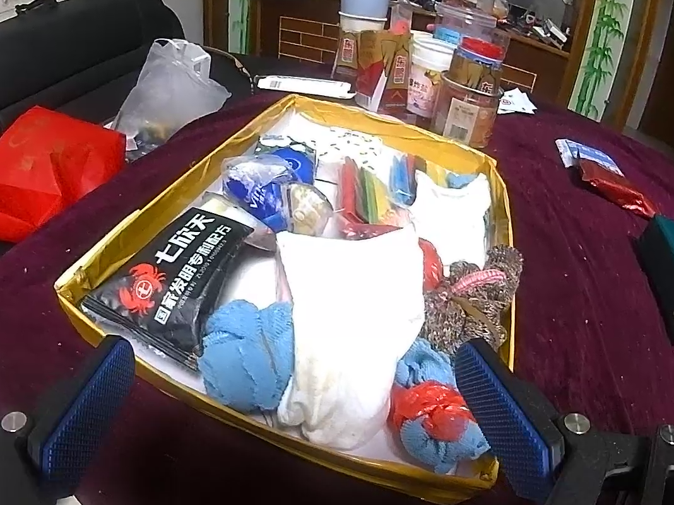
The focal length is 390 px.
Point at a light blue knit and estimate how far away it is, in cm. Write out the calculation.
Pixel: (248, 352)
Edge pixels: (201, 355), (294, 360)
Size in pixels = sqrt((294 - 201)**2 + (360 - 355)**2) = 93 px
Actual size ~ 4.1 cm
Depth = focal length * actual size / size in pixels = 390 * 4.1 / 93 = 17.2 cm
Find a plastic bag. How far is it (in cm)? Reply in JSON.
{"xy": [169, 87], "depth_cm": 86.6}
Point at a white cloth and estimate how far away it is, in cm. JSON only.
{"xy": [352, 314], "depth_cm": 18.3}
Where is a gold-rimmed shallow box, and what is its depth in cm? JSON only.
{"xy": [150, 207], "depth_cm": 23.5}
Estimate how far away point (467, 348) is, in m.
0.10
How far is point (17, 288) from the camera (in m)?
0.22
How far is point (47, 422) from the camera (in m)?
0.06
